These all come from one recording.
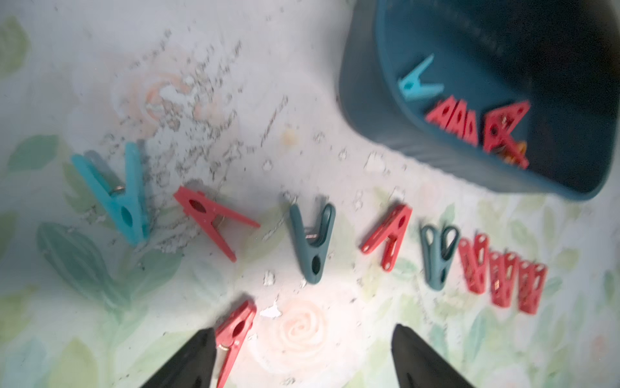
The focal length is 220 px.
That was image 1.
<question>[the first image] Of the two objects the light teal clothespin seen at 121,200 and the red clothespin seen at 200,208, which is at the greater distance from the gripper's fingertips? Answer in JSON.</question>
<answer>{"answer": "light teal clothespin"}</answer>
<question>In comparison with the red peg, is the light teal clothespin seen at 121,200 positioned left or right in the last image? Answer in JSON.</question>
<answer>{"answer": "left"}</answer>
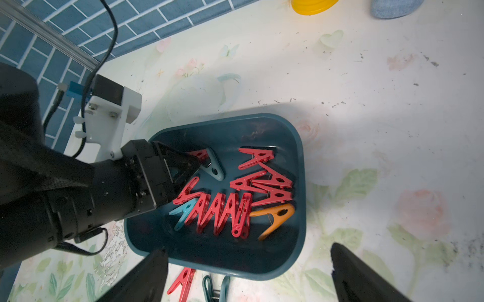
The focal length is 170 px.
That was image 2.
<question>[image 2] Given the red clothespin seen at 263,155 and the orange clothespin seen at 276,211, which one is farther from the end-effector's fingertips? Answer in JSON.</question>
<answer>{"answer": "red clothespin"}</answer>
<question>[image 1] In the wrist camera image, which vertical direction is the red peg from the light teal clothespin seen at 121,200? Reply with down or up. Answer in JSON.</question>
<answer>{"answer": "down"}</answer>
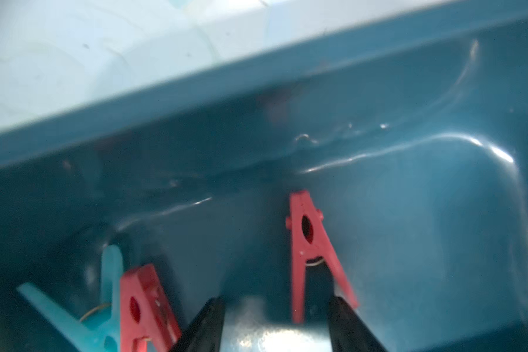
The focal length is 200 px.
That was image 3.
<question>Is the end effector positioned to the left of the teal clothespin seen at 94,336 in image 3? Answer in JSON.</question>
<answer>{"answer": false}</answer>
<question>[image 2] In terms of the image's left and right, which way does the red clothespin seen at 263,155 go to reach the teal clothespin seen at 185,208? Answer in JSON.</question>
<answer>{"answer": "left"}</answer>
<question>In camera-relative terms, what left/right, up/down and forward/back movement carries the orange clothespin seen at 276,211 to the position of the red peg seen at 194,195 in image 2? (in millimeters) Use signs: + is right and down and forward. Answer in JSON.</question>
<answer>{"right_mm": -123, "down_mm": -7, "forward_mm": 55}</answer>
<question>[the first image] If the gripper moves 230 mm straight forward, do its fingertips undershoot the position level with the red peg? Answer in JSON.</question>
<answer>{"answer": false}</answer>
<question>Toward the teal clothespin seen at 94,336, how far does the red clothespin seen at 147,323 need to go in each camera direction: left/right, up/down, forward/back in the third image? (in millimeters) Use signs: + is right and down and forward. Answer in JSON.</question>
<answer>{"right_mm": -22, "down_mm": 5, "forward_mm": -1}</answer>
